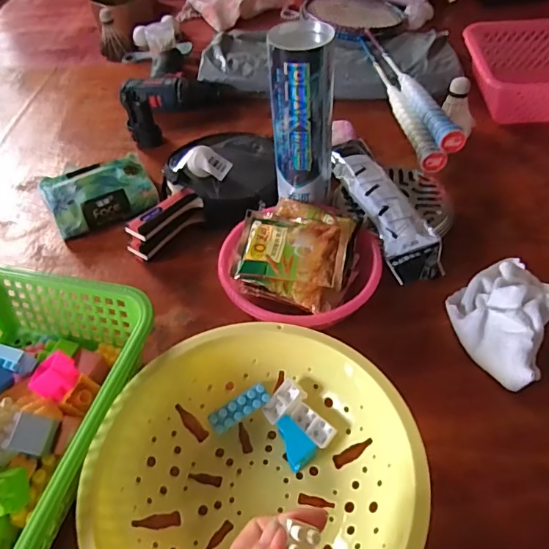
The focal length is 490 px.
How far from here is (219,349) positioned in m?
0.454

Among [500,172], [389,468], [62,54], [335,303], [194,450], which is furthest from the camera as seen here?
[62,54]

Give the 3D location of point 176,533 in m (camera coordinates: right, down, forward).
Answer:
(-0.079, 0.208, 0.391)

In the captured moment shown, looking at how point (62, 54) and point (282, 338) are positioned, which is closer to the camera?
point (282, 338)

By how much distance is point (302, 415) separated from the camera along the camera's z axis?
17.38 inches

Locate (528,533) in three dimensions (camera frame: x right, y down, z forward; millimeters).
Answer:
(198, 202, 379)

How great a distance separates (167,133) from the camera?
2.617 ft

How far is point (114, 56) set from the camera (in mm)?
989

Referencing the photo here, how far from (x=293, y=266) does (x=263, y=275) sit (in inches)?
1.30

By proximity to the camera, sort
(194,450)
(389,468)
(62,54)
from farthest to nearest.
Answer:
(62,54), (194,450), (389,468)

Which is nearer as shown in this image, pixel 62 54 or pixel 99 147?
pixel 99 147

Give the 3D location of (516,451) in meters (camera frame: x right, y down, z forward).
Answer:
(0.209, 0.153, 0.421)

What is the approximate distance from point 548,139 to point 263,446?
1.978ft

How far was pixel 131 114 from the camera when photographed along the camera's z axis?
2.393 ft

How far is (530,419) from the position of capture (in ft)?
1.432

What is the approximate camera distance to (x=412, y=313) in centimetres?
51.8

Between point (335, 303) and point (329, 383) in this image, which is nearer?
point (329, 383)

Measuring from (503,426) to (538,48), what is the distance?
682mm

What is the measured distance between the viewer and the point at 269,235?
0.523 meters

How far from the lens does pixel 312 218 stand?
0.543m

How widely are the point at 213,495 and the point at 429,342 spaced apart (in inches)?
9.95

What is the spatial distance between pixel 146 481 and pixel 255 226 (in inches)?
10.74

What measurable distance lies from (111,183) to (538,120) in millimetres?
610
